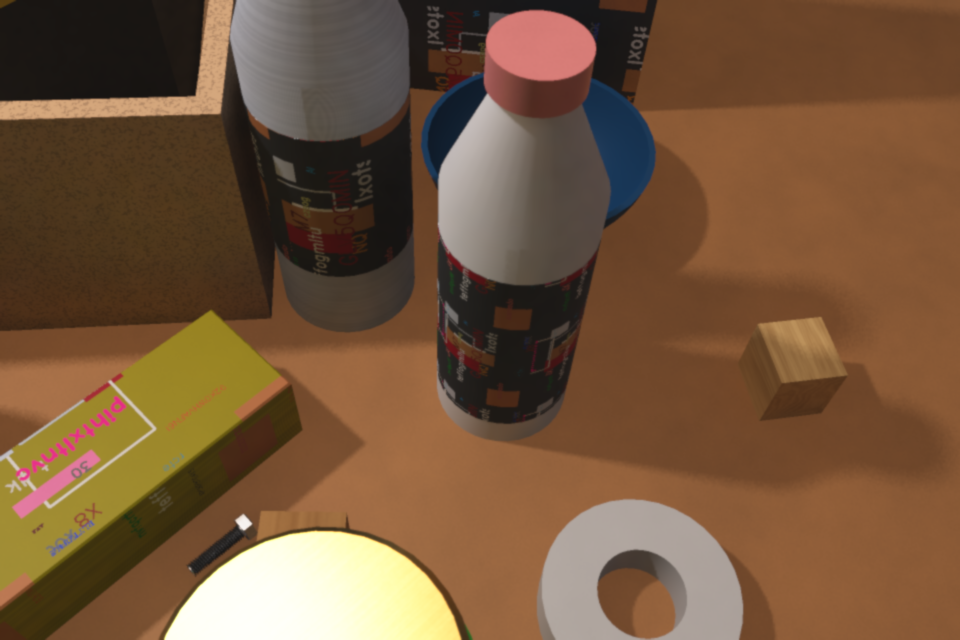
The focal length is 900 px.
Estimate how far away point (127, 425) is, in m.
0.329
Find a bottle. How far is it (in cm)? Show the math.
Position in the image: (519, 230)
Edge pixels: (438, 224), (603, 226)
Span in the image = √((603 - 438)² + (226 - 224)²) = 165 px
Physical span ≈ 5.2 cm
Distance from the camera = focal length · physical span / span in the image = 900 · 5.2 / 165 = 28.4 cm
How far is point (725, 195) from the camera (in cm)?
46.2
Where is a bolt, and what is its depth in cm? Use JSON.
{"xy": [224, 543], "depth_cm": 33.7}
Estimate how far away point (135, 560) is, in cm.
33.4
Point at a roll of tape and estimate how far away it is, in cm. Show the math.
Position in the image: (646, 550)
Edge pixels: (543, 569), (733, 569)
Span in the image = 733 - 543 = 190 px
Physical span ≈ 6.9 cm
Distance from the camera = focal length · physical span / span in the image = 900 · 6.9 / 190 = 32.7 cm
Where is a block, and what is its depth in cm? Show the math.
Position in the image: (791, 368)
Edge pixels: (741, 374), (841, 362)
Span in the image = √((841 - 741)² + (374 - 362)²) = 101 px
Physical span ≈ 4.2 cm
Distance from the camera = focal length · physical span / span in the image = 900 · 4.2 / 101 = 37.4 cm
